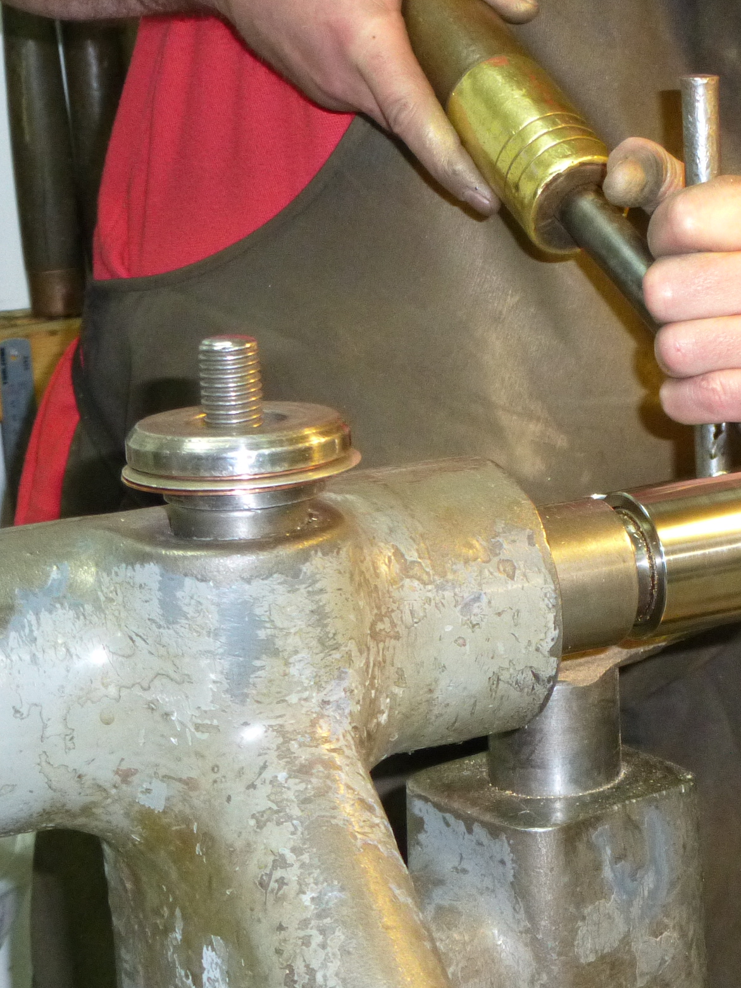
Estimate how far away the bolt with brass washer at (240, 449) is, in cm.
76.0
